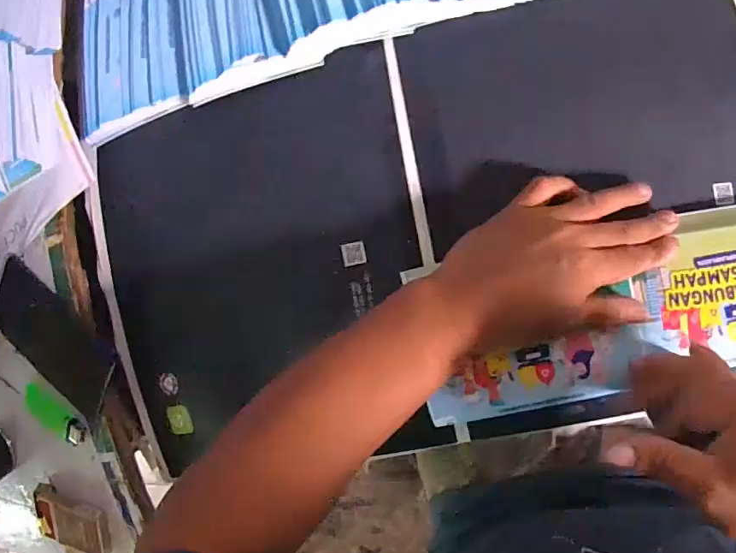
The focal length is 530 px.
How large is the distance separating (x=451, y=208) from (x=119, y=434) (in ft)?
1.104

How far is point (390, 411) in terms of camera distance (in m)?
0.287

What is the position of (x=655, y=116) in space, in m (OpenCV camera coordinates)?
(0.202, -0.125, 0.332)

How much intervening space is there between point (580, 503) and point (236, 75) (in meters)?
0.434

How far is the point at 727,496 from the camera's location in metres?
0.191

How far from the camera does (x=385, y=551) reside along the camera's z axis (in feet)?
4.092

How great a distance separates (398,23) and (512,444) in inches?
13.74

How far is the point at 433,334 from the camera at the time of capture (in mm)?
297

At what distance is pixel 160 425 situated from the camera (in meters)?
0.438

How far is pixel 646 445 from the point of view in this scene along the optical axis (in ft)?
0.737

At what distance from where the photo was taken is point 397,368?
11.30 inches

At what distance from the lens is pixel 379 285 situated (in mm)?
384

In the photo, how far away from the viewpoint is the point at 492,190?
1.197 ft

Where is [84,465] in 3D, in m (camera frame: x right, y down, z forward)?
(-0.267, 0.156, 0.410)

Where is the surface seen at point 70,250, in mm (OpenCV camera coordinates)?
(-258, -31, 403)

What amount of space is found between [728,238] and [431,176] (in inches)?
8.53
